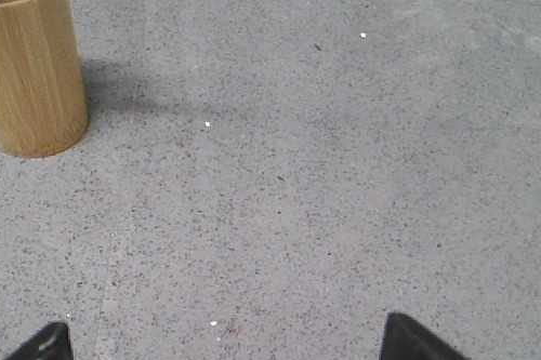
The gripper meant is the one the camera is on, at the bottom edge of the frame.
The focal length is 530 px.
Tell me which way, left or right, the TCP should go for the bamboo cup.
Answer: Confirmed: left.
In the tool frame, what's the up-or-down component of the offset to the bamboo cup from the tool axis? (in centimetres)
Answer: Nudge it 5.4 cm up.
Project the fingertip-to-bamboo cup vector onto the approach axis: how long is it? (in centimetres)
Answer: Still 24.0 cm.
